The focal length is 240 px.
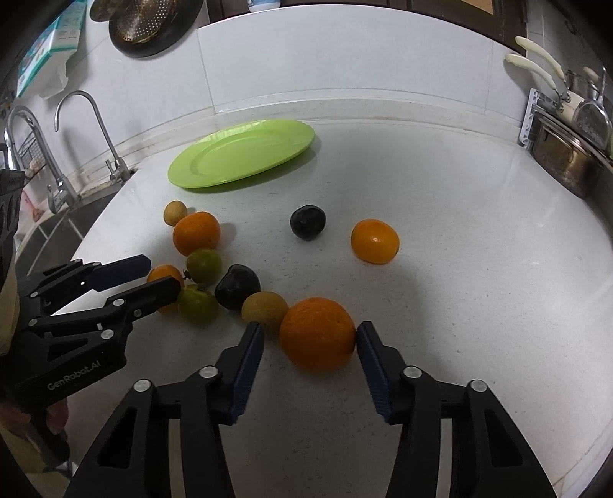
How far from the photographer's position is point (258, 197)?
0.24 meters

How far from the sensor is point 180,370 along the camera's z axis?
0.13m

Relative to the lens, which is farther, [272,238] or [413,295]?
[272,238]

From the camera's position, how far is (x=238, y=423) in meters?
0.11

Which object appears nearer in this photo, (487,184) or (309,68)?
(487,184)

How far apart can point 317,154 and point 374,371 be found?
279 millimetres

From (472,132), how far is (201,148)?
0.54 meters

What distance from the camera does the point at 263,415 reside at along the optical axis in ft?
0.37

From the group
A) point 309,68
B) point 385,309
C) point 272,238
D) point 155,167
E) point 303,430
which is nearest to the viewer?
point 303,430

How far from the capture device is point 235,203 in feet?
0.78

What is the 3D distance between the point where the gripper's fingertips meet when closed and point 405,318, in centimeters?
6.3

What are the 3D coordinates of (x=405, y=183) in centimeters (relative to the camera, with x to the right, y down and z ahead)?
(10.6, -8.9, 23.6)

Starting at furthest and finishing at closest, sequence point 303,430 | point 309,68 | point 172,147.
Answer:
point 172,147, point 309,68, point 303,430

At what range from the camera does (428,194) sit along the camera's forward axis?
22.3 centimetres

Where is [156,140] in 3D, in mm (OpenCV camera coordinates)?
(-346, -279, 399)

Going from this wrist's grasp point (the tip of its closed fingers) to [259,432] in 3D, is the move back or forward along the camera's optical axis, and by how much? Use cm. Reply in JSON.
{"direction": "back", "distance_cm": 2.4}

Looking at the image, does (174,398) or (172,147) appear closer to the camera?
(174,398)

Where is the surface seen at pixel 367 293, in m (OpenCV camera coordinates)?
(0.039, 0.020, 0.157)

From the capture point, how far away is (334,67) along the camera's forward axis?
0.32 meters

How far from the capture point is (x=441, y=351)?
0.409ft

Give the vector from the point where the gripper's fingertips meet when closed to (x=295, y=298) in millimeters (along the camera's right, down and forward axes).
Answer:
(-11, -13, 30)

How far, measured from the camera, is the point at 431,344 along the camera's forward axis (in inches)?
5.07

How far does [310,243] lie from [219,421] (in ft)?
0.49

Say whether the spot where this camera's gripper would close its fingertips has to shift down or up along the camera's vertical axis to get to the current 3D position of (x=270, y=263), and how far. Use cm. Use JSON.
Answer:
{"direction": "up", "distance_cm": 3.7}

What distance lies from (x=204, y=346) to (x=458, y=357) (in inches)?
6.55

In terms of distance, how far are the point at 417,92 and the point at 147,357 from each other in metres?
0.57

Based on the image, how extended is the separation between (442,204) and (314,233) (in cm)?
14.2
